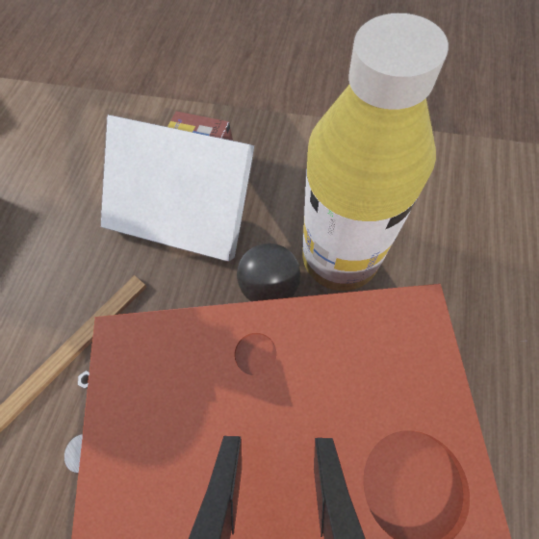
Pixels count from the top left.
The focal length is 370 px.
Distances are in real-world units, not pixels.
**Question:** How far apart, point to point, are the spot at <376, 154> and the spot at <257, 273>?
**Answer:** 11 cm

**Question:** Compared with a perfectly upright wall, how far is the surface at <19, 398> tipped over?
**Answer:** 89 degrees

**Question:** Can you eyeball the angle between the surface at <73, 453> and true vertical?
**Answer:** 90 degrees

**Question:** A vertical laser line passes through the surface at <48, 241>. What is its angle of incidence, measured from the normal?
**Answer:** 0 degrees

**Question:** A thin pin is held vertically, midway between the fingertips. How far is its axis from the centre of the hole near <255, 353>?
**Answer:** 5 cm

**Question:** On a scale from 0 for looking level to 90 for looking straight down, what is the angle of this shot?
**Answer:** 67 degrees

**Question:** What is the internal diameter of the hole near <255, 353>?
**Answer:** 2 cm

